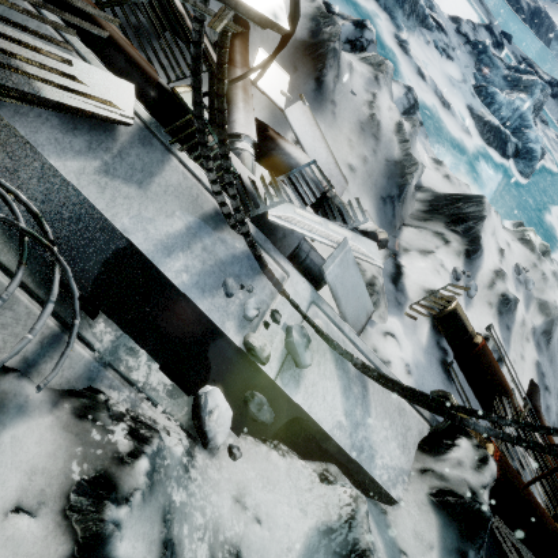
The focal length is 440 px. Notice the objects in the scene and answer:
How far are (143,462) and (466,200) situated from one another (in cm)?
440

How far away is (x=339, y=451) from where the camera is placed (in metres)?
2.17

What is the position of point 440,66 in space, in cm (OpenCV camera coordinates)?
(393, -520, 999)

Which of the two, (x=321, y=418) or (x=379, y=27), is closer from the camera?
(x=321, y=418)

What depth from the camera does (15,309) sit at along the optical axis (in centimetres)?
144

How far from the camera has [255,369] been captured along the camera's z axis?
1.99m

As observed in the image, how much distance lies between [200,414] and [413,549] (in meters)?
1.26

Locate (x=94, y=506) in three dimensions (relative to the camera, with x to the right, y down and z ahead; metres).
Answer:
(-0.47, 0.57, 1.21)

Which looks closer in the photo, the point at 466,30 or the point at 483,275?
the point at 483,275

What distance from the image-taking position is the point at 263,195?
2372mm

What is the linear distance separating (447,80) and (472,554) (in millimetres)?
10104

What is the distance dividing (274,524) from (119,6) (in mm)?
2645

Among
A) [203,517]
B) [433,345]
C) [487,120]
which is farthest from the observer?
[487,120]

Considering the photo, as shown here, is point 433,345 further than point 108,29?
Yes

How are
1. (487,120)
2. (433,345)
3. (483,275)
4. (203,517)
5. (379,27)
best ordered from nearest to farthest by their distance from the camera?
(203,517) < (433,345) < (483,275) < (379,27) < (487,120)

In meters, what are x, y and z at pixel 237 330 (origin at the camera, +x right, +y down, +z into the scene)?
(-0.19, 0.21, 2.00)

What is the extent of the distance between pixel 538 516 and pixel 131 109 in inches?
124

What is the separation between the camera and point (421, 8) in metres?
9.79

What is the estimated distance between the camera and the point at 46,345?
4.82 ft

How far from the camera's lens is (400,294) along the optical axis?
358 cm

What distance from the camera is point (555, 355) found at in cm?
473

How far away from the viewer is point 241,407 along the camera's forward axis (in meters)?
1.89

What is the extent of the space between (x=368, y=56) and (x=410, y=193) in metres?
1.77
